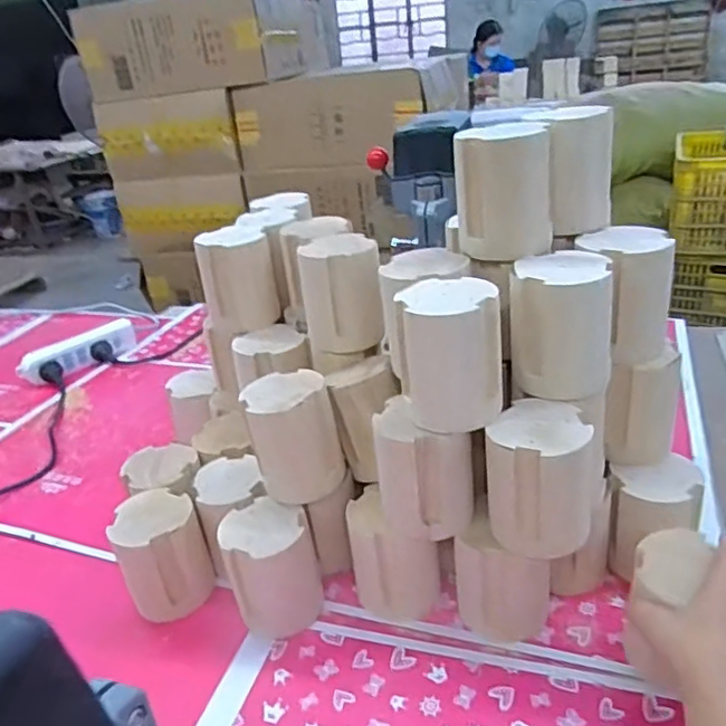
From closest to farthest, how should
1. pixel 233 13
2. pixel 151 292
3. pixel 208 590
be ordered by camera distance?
1. pixel 208 590
2. pixel 233 13
3. pixel 151 292

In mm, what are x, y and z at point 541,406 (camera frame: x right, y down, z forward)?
(143, 34, 513)

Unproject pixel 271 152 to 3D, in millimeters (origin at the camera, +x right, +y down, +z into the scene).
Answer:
(-278, -642, 1954)

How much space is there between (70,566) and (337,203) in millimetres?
1468

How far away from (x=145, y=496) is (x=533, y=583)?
0.37 meters

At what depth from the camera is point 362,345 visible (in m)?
0.64

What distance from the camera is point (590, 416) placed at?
20.99 inches

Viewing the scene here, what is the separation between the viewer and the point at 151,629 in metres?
0.60

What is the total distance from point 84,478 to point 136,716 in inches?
25.43

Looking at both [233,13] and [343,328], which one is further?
[233,13]

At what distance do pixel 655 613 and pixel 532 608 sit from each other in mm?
130

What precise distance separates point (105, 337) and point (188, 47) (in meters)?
1.16

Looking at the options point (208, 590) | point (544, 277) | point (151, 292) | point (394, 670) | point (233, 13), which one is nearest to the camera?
point (544, 277)

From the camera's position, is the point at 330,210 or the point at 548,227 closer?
the point at 548,227

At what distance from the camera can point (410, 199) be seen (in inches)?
32.11

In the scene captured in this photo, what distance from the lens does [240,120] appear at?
6.370 ft

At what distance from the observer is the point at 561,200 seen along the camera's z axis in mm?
559

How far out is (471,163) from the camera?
0.52 metres

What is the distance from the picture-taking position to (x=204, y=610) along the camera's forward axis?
0.62 m

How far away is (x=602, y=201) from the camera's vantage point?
0.57 m

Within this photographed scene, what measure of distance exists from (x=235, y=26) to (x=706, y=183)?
1494mm

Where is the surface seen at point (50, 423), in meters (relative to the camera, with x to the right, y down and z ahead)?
(-0.460, 0.090, 0.944)

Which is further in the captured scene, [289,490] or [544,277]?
[289,490]
